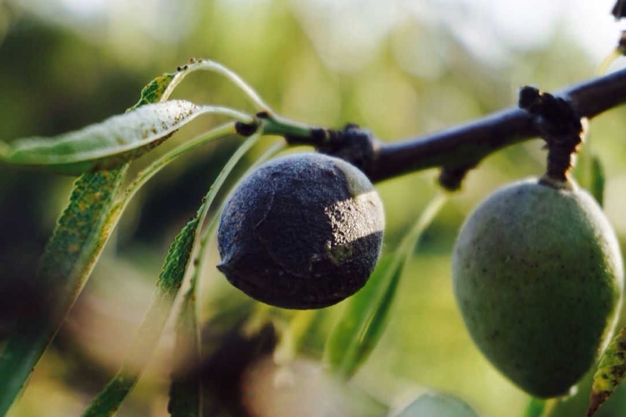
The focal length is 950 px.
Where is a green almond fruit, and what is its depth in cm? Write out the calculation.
Location: (538, 282)
Opposite edges: (531, 180), (549, 397)
Span in pixels = sqrt((549 - 531)**2 + (397 - 180)**2) = 218 px
Actual span ~ 4.1 cm
Depth = focal length * actual span / span in pixels = 950 * 4.1 / 218 = 17.9 cm
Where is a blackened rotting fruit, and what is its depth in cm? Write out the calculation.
Location: (301, 231)
Opposite edges: (218, 267), (379, 198)
Span in pixels = sqrt((379 - 218)**2 + (267 - 198)**2) = 175 px
Actual span ~ 2.7 cm
Depth = focal length * actual span / span in pixels = 950 * 2.7 / 175 = 14.7 cm
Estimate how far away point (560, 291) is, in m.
0.174
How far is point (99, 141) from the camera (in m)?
0.132
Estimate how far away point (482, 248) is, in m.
0.184
